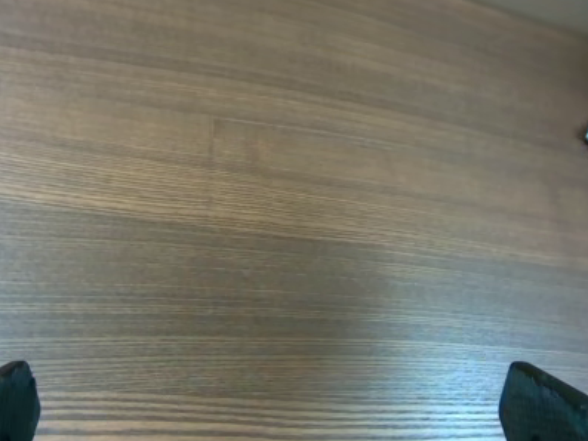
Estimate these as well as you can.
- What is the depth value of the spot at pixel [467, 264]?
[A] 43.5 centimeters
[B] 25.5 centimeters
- [A] 43.5 centimeters
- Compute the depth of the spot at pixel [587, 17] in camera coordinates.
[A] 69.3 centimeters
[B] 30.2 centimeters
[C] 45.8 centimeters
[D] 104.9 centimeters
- [A] 69.3 centimeters
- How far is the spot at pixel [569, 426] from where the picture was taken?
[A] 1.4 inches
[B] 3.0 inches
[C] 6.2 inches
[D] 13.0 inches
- [B] 3.0 inches
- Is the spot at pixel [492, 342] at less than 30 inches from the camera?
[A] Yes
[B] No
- [A] Yes
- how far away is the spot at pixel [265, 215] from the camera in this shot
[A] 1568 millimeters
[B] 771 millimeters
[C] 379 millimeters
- [C] 379 millimeters
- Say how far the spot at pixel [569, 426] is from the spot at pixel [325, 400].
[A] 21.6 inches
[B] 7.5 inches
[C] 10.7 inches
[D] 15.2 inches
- [C] 10.7 inches
